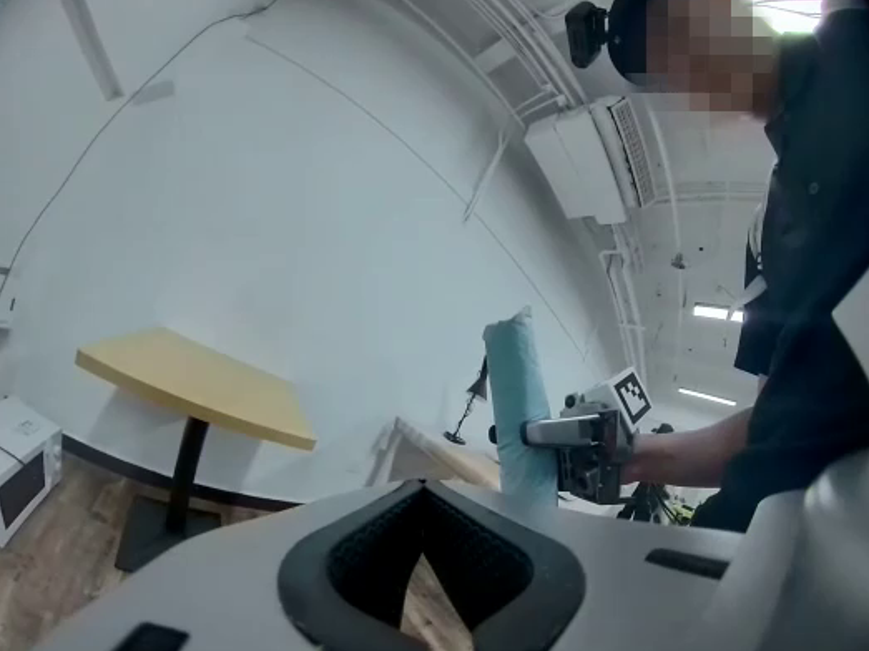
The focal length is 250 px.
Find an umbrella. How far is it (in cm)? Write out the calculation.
Position in the image: (519, 411)
Edge pixels: (494, 414), (547, 406)
Size in pixels = √((547 - 494)² + (414 - 406)²) = 54 px
Actual size ≈ 6.0 cm
Distance = focal length × actual size / size in pixels = 250 × 6.0 / 54 = 27.8 cm
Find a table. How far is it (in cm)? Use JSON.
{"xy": [195, 387], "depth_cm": 49.8}
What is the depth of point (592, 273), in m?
2.782
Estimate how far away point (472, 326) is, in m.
1.694
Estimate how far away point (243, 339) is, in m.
0.957
